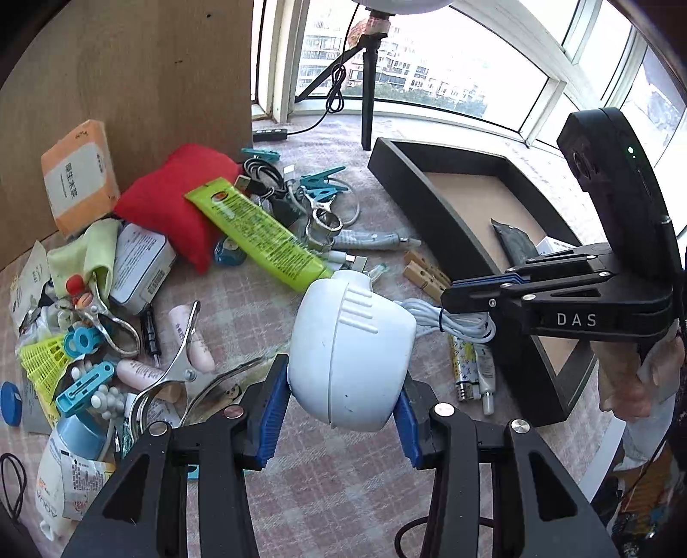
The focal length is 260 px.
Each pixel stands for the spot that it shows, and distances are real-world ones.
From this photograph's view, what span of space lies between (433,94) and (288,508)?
76.1 cm

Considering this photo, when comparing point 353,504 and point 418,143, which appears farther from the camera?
point 418,143

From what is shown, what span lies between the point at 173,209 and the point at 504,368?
0.325 m

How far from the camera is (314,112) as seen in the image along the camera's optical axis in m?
0.395

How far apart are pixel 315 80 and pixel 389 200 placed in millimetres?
262

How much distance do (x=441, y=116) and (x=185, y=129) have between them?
57.6 cm

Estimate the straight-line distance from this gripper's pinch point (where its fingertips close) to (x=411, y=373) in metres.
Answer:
0.096

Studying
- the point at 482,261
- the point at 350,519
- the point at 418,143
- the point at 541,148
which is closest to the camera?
the point at 350,519

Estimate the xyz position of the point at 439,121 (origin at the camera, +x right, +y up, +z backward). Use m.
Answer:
(0.244, 0.414, -0.514)

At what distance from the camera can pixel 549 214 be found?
0.355m

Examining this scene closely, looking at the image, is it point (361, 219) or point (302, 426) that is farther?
point (361, 219)

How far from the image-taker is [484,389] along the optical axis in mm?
191

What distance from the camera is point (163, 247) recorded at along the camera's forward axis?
0.173 m

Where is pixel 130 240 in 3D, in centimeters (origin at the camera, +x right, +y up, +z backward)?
(-18.0, 4.4, -17.3)

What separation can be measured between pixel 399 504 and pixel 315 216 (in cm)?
23.8

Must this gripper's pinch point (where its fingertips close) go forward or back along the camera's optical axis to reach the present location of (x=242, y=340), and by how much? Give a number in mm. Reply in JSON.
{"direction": "forward", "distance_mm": 59}

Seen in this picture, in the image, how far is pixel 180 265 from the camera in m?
0.210

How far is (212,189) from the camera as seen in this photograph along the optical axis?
20.0cm

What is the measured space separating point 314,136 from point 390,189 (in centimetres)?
17.2

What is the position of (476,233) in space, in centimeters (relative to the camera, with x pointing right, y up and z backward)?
(17.8, 7.6, -30.5)

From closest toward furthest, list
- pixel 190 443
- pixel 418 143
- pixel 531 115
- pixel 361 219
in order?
1. pixel 190 443
2. pixel 361 219
3. pixel 418 143
4. pixel 531 115

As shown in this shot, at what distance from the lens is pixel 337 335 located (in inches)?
3.64

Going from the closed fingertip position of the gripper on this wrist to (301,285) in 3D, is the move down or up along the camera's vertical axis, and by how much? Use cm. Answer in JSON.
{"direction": "up", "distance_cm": 3.9}

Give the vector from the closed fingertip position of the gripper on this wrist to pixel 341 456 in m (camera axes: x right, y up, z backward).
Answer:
(0.002, -0.081, -0.029)

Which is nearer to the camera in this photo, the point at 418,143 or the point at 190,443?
the point at 190,443

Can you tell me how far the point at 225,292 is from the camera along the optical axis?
0.206m

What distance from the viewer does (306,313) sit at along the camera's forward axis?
0.335 feet
